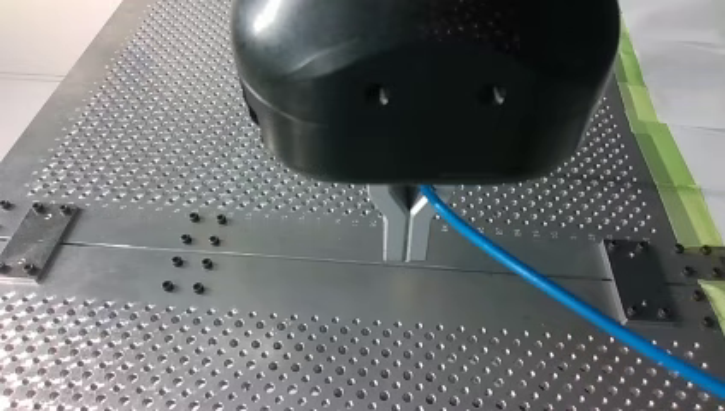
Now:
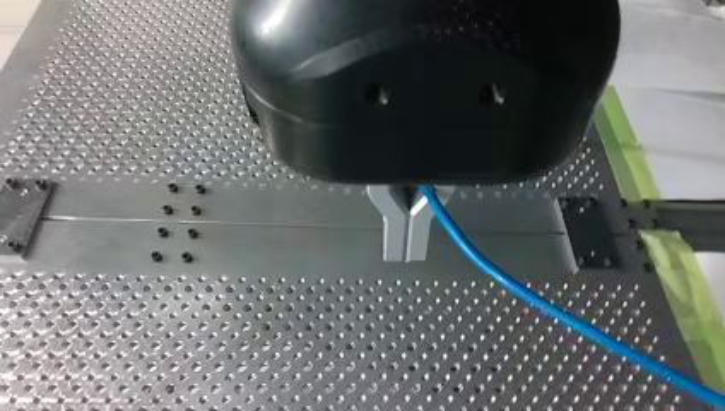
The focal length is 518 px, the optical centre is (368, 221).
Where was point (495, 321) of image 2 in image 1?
[528, 375]
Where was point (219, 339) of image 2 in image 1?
[221, 377]
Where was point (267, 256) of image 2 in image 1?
[281, 290]
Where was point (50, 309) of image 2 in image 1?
[55, 334]
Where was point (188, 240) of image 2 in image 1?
[203, 270]
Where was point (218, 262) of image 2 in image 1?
[230, 295]
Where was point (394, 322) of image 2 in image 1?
[413, 369]
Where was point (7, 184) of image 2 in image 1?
[33, 208]
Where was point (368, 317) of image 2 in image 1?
[384, 362]
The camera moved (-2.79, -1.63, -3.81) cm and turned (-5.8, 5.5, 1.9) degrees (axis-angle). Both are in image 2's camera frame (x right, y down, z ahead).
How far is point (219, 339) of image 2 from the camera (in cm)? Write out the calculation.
In image 1: (221, 377)
Lens distortion: small
With the camera's turn undone = (221, 377) rotated by (5.8, -5.5, -1.9) degrees = (175, 331)
Parallax in x = 175 − 219 = -44 px
Pixels from centre = 175 − 368 = -193 px
Depth = (focal length × move right − pixels from centre × move ahead) / parallax = (518 × (-2.79) − (-193) × (-3.81)) / (-44) = (-1445.22 − 735.33) / (-44) = -2180.55 / (-44) = 49.6 cm
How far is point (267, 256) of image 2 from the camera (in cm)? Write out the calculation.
In image 1: (281, 290)
Lens distortion: small
With the camera's turn undone = (281, 290) rotated by (5.8, -5.5, -1.9) degrees = (231, 242)
Parallax in x = 231 − 267 = -36 px
Pixels from centre = 231 − 368 = -137 px
Depth = (focal length × move right − pixels from centre × move ahead) / parallax = (518 × (-2.79) − (-137) × (-3.81)) / (-36) = (-1445.22 − 521.97) / (-36) = -1967.19 / (-36) = 54.6 cm
